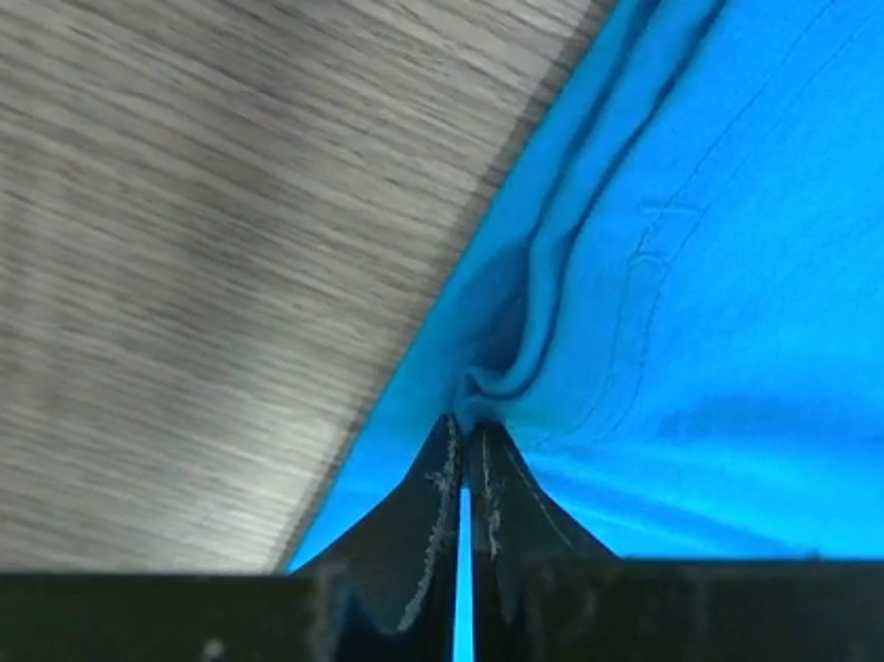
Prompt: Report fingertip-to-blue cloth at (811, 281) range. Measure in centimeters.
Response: 6.7 cm.

